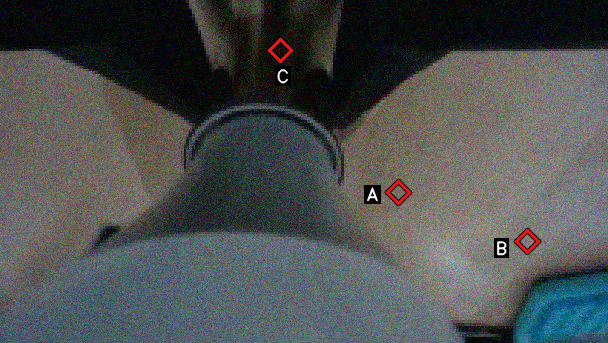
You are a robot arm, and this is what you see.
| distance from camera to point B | 25 centimeters. |
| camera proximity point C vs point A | Point C. |
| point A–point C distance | 13 centimeters. |
